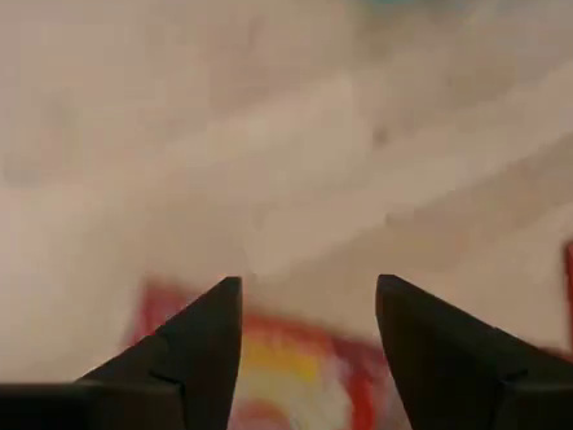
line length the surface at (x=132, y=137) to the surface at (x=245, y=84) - 0.07 m.
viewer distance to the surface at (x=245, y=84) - 0.23 m.
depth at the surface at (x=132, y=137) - 0.21 m.
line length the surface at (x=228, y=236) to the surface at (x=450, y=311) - 0.17 m.
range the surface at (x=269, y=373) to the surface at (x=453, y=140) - 0.19 m.
